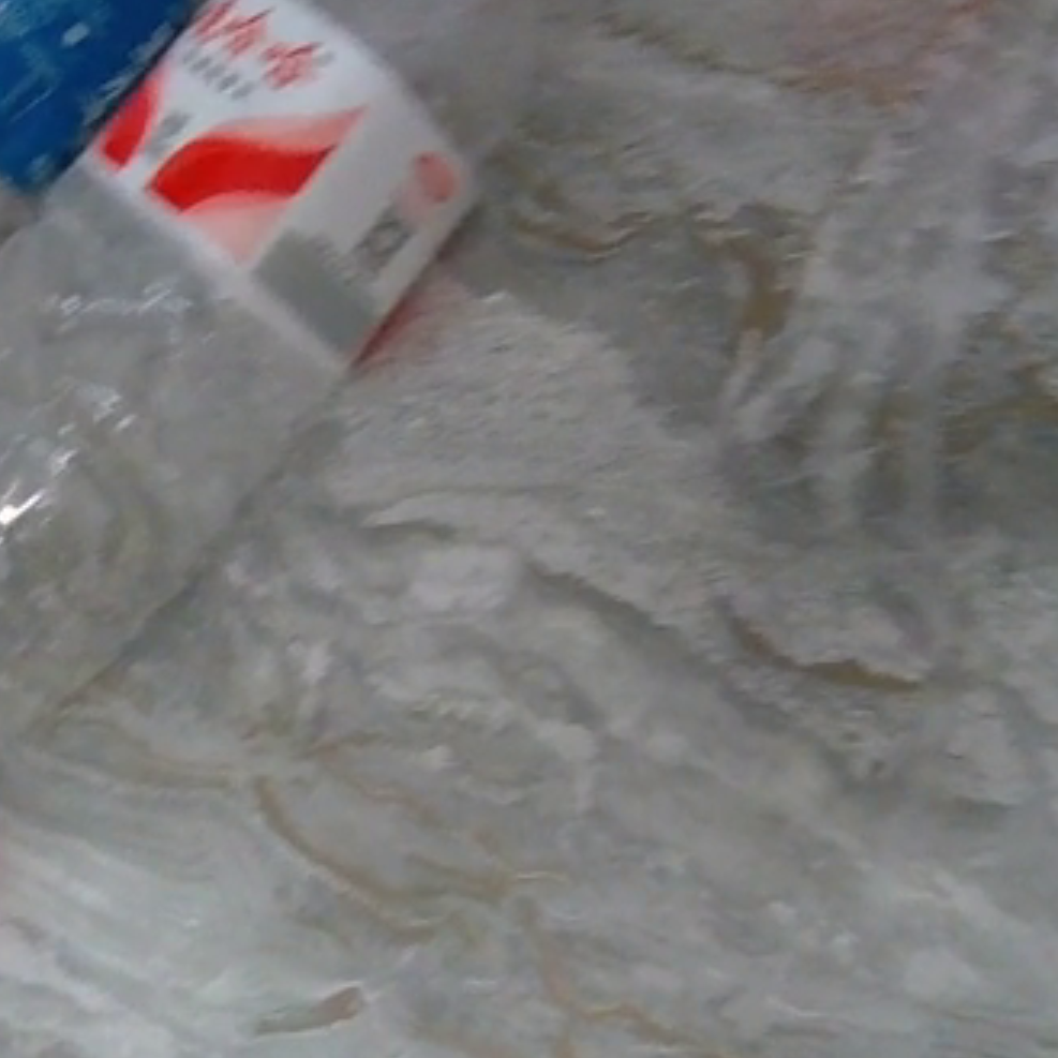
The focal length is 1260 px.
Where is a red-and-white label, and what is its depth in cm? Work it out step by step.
Location: (271, 143)
Opposite edges: (169, 58), (421, 268)
Size in the image = √((421 − 169)² + (268 − 58)²) = 328 px
Physical size ≈ 6.3 cm
Depth = focal length × physical size / size in the image = 1260 × 6.3 / 328 = 24.2 cm
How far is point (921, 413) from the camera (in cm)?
23.7
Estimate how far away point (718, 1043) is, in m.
0.22
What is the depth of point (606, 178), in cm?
27.7
